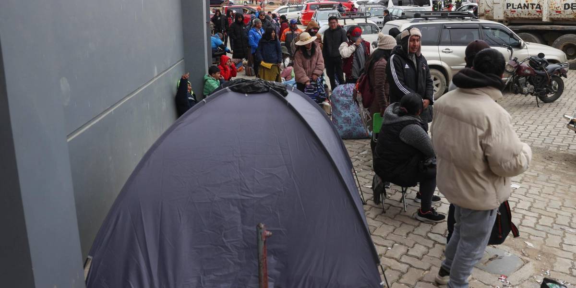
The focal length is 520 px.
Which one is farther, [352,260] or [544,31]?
[544,31]

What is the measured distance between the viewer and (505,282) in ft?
14.1

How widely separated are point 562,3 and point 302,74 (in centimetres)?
1032

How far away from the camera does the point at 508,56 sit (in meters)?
11.5

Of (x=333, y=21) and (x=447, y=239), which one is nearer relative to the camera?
(x=447, y=239)

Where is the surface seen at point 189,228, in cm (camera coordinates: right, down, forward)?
(-73, 63, 385)

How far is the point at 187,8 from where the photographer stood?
9414 mm

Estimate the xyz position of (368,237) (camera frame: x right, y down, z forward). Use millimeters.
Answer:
(611, 709, 3908)

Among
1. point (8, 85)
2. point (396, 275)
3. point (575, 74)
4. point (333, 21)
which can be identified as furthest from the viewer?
point (575, 74)

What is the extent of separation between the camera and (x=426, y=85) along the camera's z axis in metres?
6.29

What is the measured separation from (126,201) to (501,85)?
2834mm

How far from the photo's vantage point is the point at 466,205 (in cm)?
365

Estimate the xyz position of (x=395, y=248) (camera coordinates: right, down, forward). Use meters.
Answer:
(1.02, 0.99, 4.88)

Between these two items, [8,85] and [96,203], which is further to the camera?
[96,203]

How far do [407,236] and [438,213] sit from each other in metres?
0.59

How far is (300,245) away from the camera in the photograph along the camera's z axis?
386cm

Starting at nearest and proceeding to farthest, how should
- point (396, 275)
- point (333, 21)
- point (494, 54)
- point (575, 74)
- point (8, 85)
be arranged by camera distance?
1. point (8, 85)
2. point (494, 54)
3. point (396, 275)
4. point (333, 21)
5. point (575, 74)

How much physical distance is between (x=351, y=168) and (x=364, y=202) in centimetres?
53

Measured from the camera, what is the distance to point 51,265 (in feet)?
9.15

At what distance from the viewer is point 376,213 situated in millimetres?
5656

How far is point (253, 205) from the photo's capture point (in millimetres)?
3939

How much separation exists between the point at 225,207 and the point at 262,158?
1.64ft

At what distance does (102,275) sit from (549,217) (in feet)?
14.9
